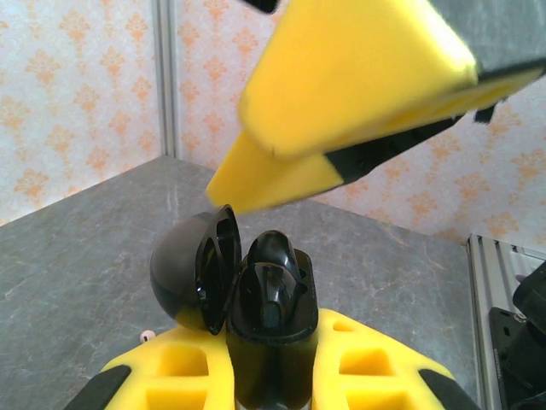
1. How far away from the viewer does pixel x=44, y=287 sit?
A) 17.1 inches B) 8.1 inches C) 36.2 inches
A
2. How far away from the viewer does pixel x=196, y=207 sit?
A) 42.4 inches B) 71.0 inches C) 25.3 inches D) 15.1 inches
C
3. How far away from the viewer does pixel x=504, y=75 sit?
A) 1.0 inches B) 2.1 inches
B
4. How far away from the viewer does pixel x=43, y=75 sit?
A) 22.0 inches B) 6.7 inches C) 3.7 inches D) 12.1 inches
A
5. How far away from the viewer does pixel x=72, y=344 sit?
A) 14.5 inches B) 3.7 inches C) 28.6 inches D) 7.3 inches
A
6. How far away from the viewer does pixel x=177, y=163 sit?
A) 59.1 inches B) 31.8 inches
B
